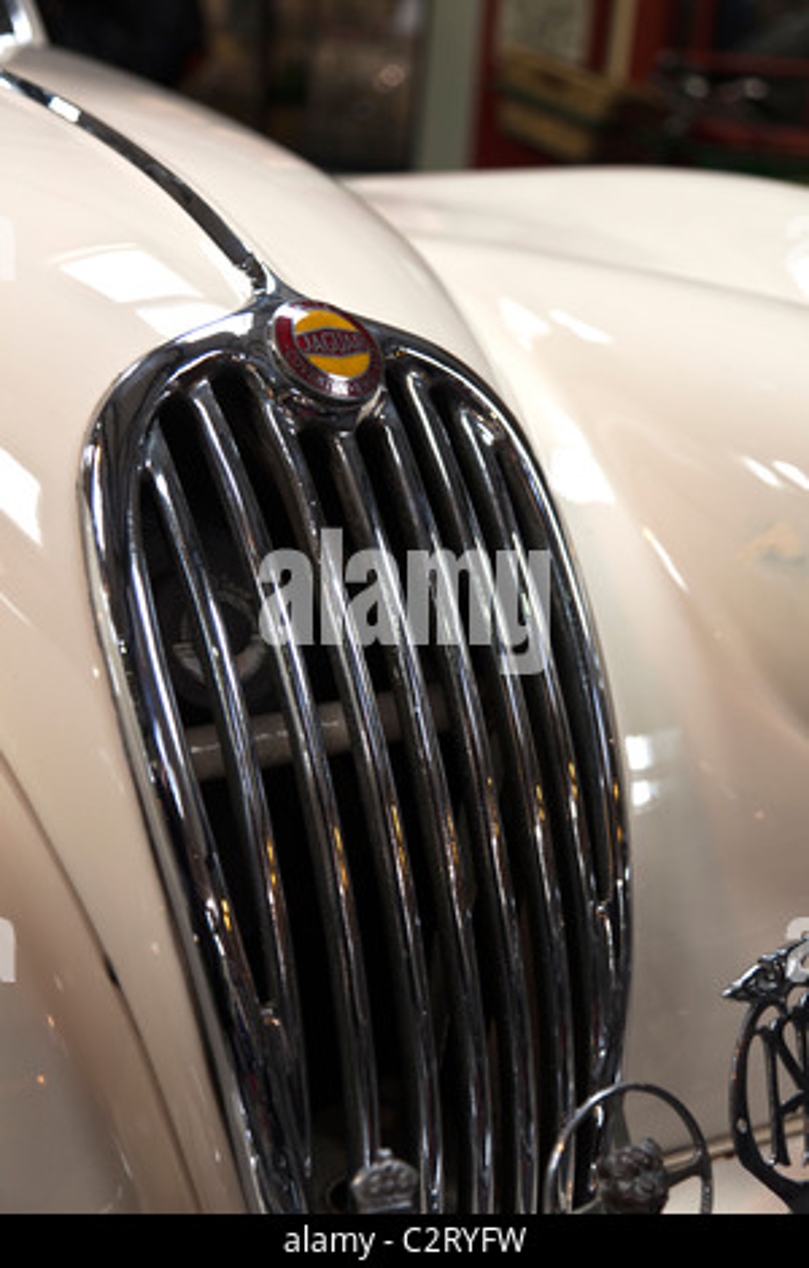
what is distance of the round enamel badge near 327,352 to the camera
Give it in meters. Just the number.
1.178
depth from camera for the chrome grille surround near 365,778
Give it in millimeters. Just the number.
1120
